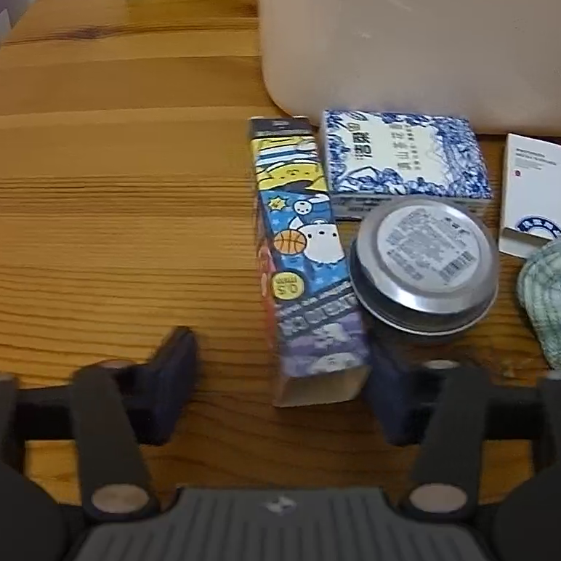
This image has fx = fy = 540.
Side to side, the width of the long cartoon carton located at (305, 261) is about 1 inch.
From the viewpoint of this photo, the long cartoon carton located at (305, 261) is 6 inches away.
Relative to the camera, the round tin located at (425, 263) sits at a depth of 7 inches.
